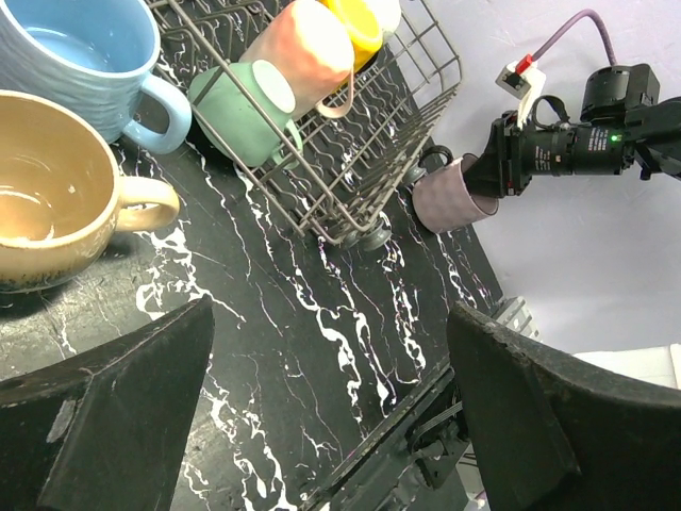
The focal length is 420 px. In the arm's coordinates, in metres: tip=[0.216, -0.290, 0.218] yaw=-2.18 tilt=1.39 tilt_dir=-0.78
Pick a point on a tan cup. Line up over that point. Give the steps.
Tan cup: pixel (67, 196)
Spot straight below the gripper: (133, 380)
Gap right in the image ≈ -0.074 m
Gap up in the image ≈ 0.099 m
Image right, in the arm's axes = (cos(yaw), sin(yaw)) = (cos(-2.18), sin(-2.18)) = (-0.572, -0.820)
Image up, in the arm's axes = (-sin(yaw), cos(yaw)) = (0.820, -0.572)
Move = gap right * image right + gap up * image up = -0.074 * (-0.572, -0.820) + 0.099 * (0.820, -0.572) = (0.124, 0.004) m
New position = tip + move = (0.216, -0.290) + (0.124, 0.004) = (0.340, -0.286) m
Distance to move = sqrt(0.124^2 + 0.004^2) = 0.124 m
Already lined up (within 0.02 m)? 0.124 >= 0.02, so no
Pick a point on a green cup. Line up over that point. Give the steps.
Green cup: pixel (228, 111)
Spot straight below the gripper: (133, 380)
Gap right in the image ≈ 0.012 m
Gap up in the image ≈ 0.212 m
Image right, in the arm's axes = (cos(yaw), sin(yaw)) = (cos(-2.18), sin(-2.18)) = (-0.572, -0.820)
Image up, in the arm's axes = (-sin(yaw), cos(yaw)) = (0.820, -0.572)
Move = gap right * image right + gap up * image up = 0.012 * (-0.572, -0.820) + 0.212 * (0.820, -0.572) = (0.167, -0.131) m
New position = tip + move = (0.216, -0.290) + (0.167, -0.131) = (0.383, -0.421) m
Distance to move = sqrt(0.167^2 + (-0.131)^2) = 0.212 m
Already lined up (within 0.02 m)? 0.212 >= 0.02, so no
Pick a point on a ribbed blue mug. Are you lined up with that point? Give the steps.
Ribbed blue mug: pixel (83, 55)
Spot straight below the gripper: (133, 380)
Gap right in the image ≈ -0.092 m
Gap up in the image ≈ 0.223 m
Image right, in the arm's axes = (cos(yaw), sin(yaw)) = (cos(-2.18), sin(-2.18)) = (-0.572, -0.820)
Image up, in the arm's axes = (-sin(yaw), cos(yaw)) = (0.820, -0.572)
Move = gap right * image right + gap up * image up = -0.092 * (-0.572, -0.820) + 0.223 * (0.820, -0.572) = (0.235, -0.052) m
New position = tip + move = (0.216, -0.290) + (0.235, -0.052) = (0.451, -0.342) m
Distance to move = sqrt(0.235^2 + (-0.052)^2) = 0.241 m
Lined up (within 0.02 m)? 0.241 >= 0.02, so no
